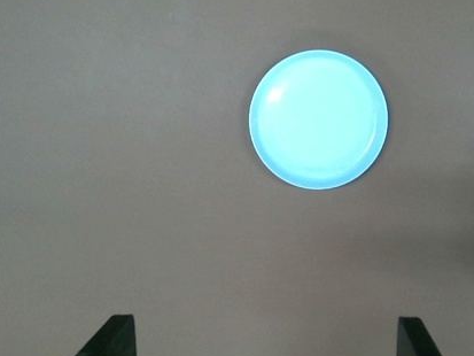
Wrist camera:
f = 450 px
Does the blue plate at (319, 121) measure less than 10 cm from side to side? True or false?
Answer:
false
